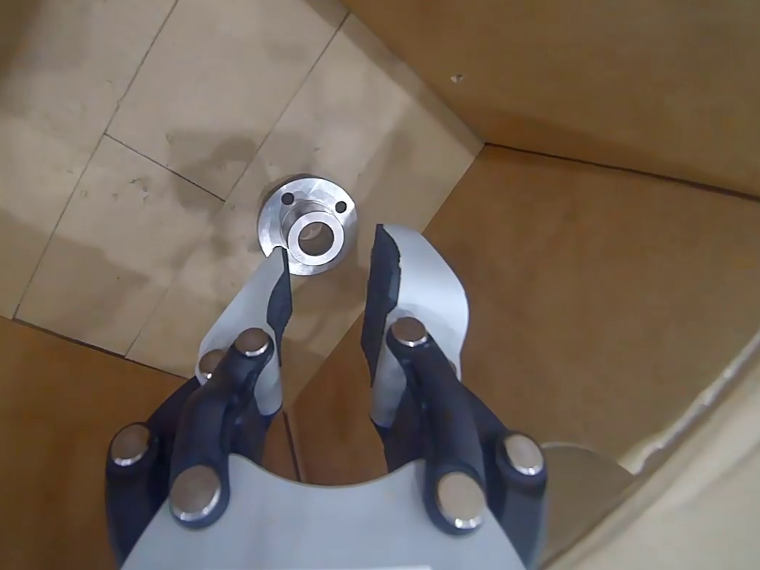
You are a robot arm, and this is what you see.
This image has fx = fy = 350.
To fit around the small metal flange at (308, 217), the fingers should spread 5.5cm.
